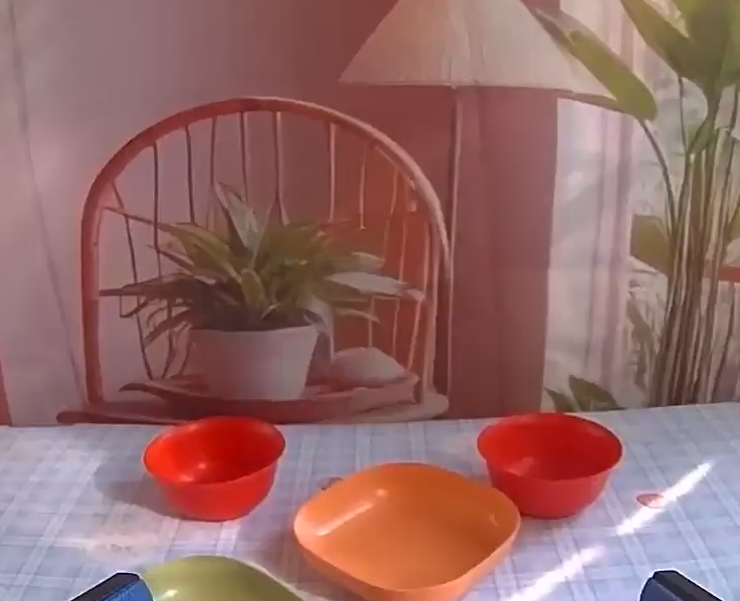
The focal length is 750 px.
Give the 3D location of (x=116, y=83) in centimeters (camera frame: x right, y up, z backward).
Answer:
(-26.7, 23.4, -74.5)

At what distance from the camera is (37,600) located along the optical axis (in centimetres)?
48.0

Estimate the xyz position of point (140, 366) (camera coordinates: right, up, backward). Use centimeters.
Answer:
(-26.7, -7.2, -84.6)

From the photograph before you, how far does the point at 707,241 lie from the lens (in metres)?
0.808

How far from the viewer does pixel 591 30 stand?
73.6 centimetres

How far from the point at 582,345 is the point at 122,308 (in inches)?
20.91

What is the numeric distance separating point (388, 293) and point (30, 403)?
1.493 feet

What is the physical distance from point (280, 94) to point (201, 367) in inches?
12.51

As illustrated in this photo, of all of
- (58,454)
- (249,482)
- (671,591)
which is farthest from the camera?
(58,454)

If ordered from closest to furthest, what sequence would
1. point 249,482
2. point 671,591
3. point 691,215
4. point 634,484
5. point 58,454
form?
point 671,591 → point 249,482 → point 634,484 → point 58,454 → point 691,215

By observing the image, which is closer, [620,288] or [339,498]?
[339,498]

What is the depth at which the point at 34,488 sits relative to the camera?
63.2 cm

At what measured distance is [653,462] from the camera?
637mm

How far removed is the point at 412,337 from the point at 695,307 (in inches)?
13.26

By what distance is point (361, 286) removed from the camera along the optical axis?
0.825 metres

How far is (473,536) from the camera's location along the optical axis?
0.530m

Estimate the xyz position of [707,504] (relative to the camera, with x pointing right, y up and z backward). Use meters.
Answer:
(0.283, -0.165, -0.569)

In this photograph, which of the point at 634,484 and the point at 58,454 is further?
the point at 58,454

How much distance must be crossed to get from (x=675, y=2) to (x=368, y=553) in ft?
2.104

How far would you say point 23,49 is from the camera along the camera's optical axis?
0.728 meters

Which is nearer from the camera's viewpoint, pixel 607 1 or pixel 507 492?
pixel 507 492

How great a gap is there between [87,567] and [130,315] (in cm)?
36.2

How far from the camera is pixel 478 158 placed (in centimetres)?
78.1
